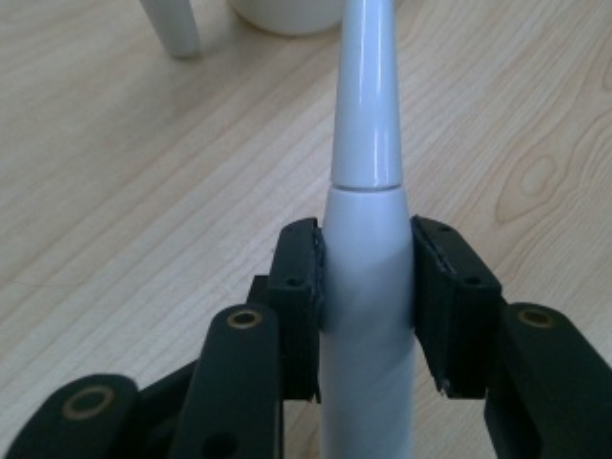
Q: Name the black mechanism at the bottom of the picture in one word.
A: Gripper
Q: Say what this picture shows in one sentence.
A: A black gripper is holding a pale, slender, tapered object above a light wood-grain surface.
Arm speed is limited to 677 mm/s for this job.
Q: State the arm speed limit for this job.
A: 677 mm/s
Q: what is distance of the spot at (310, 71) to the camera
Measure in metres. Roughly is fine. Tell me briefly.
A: Its depth is about 0.20 m.
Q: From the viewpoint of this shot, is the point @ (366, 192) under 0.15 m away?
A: yes
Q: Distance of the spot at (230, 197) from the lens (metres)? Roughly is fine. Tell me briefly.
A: About 0.18 m.
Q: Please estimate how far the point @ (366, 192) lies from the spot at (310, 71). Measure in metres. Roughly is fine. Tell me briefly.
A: Best guess: 0.13 m.
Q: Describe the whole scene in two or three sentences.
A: A black two-fingered gripper holds a smooth, pale, tapered object with a seam across it. Below is a light surface with a wood-grain pattern. Parts of two other whitish objects are visible at the top edge.
